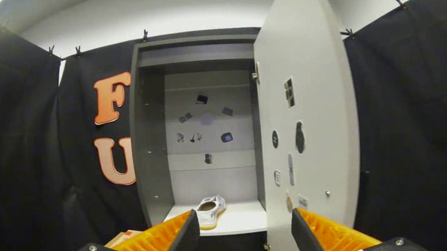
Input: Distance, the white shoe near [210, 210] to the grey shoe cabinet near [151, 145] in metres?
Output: About 0.297m.
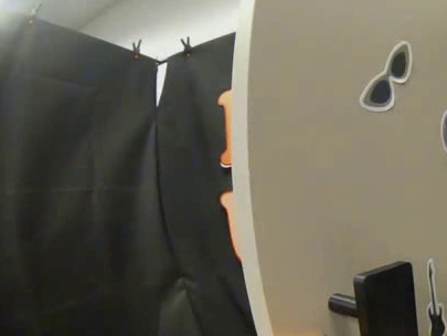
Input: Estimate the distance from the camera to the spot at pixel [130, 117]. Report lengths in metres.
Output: About 1.464m.
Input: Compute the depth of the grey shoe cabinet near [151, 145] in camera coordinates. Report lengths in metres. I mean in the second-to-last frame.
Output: About 0.622m.
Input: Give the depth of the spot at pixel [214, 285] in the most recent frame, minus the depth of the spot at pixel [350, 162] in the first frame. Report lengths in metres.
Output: 1.139m.
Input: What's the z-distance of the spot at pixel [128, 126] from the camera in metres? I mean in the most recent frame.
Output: About 1.444m.
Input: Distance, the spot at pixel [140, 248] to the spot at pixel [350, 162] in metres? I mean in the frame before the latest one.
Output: About 0.176m.
